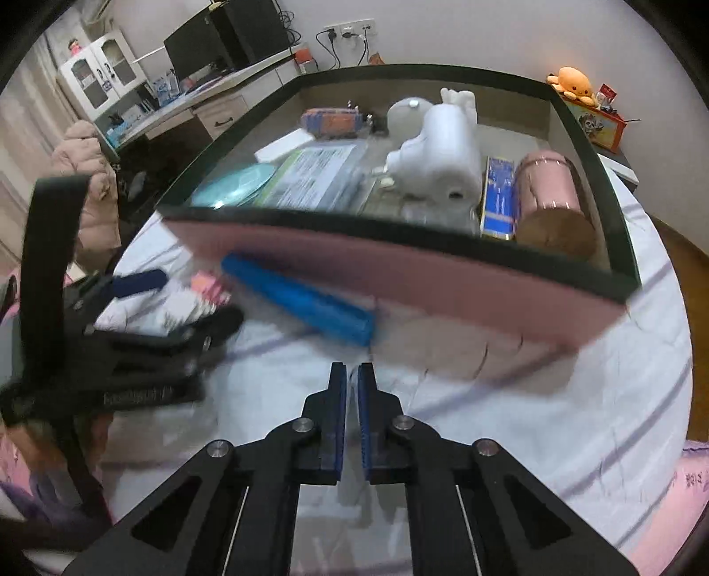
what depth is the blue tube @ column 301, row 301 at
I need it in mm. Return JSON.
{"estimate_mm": 132}
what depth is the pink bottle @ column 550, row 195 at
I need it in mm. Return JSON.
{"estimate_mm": 95}
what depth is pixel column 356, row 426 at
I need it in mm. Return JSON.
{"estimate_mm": 112}
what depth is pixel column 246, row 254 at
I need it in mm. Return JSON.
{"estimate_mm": 151}
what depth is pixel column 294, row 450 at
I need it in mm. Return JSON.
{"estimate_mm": 70}
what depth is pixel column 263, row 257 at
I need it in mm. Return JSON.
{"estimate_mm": 145}
